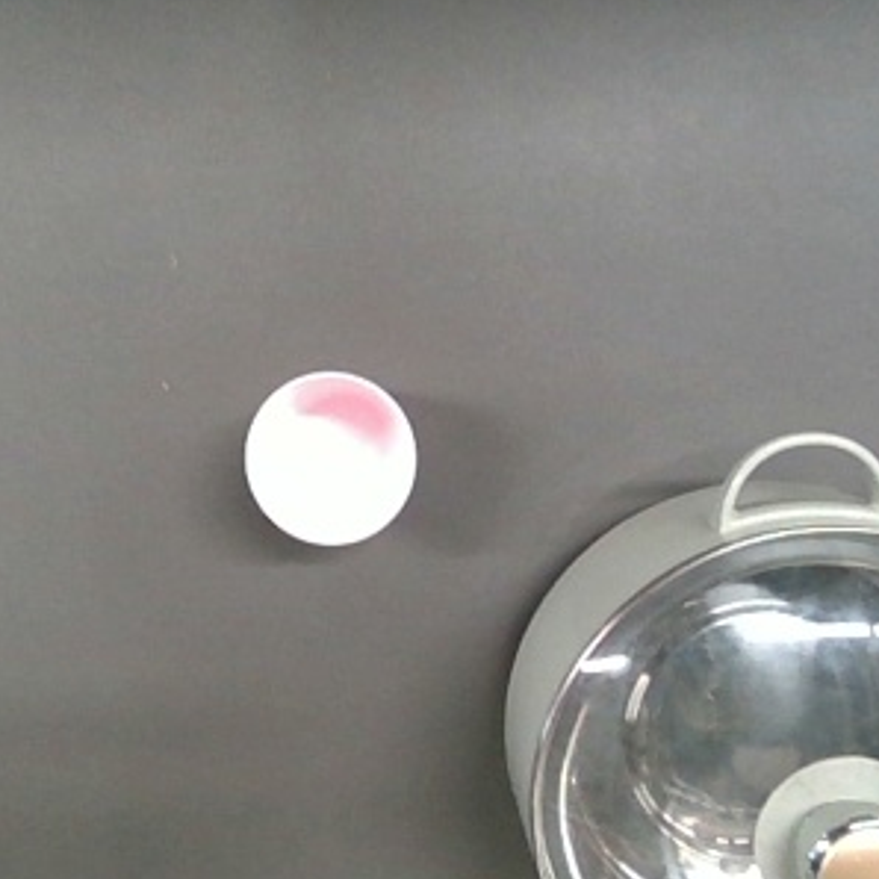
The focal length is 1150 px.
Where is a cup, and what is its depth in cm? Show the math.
Position in the image: (331, 458)
Opposite edges: (243, 460), (417, 460)
Size in pixels = 417 - 243 = 174 px
Actual size ≈ 8.2 cm
Depth = focal length * actual size / size in pixels = 1150 * 8.2 / 174 = 54.2 cm
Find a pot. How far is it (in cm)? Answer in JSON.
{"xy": [818, 789], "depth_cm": 43.5}
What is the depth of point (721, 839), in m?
0.574
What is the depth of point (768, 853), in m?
0.442
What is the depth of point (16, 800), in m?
0.627
